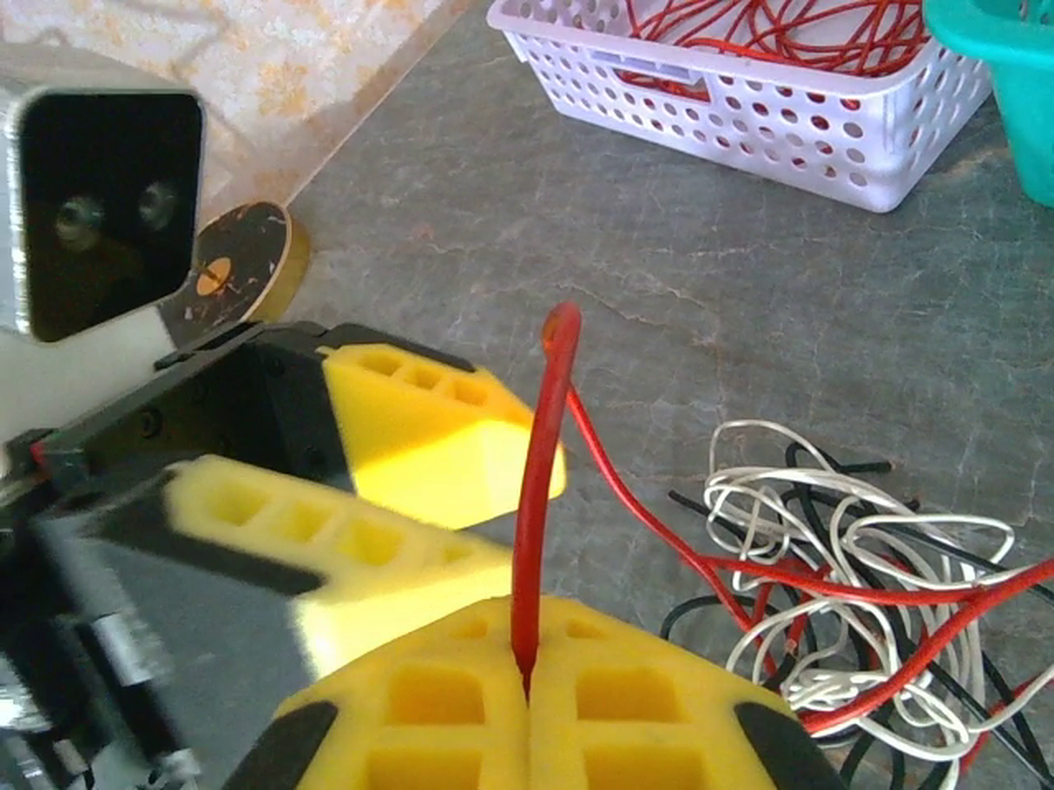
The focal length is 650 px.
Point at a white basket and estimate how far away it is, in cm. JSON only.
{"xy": [847, 139], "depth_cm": 26.3}
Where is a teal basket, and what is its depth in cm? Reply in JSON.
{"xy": [1008, 33], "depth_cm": 18.9}
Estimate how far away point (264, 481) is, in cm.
11.3
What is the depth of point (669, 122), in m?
0.346
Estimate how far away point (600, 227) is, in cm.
37.3
